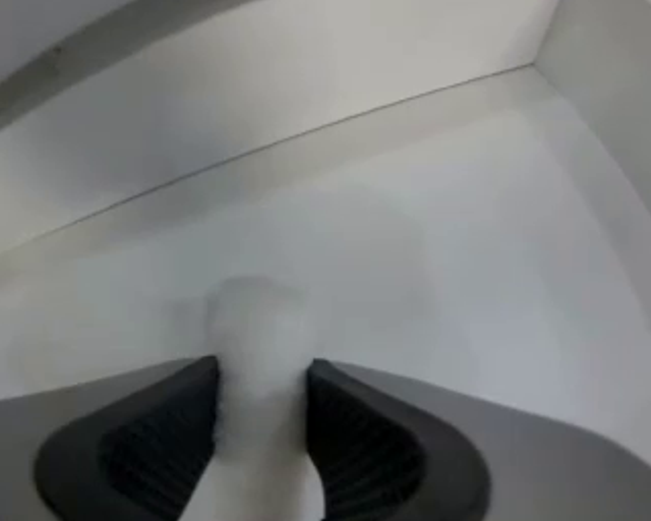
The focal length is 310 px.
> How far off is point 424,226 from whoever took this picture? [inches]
5.2 inches.
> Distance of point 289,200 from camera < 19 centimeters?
Yes.
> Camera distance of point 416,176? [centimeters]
13.7 centimeters.
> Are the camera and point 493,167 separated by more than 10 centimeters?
Yes.
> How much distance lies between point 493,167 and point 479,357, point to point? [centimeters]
8.4 centimeters.
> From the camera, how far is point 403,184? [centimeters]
13.7 centimeters.
